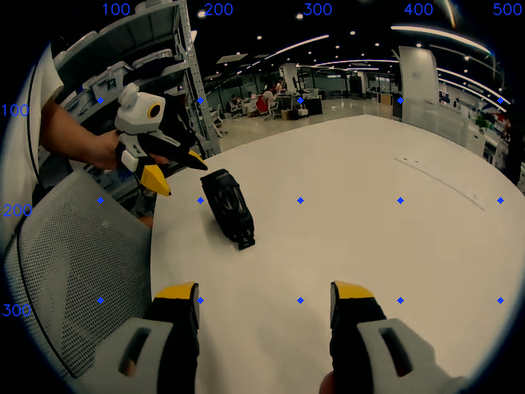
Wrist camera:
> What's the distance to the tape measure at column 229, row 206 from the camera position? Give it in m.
0.211 m
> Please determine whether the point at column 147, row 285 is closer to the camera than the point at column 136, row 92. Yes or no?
no
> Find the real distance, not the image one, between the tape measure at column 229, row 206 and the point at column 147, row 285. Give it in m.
0.190 m
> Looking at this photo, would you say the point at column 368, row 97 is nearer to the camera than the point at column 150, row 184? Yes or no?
no
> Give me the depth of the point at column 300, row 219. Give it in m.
0.248 m
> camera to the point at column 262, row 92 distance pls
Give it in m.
5.097 m
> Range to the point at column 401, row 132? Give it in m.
0.513 m
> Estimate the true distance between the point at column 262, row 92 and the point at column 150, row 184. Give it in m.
6.169 m
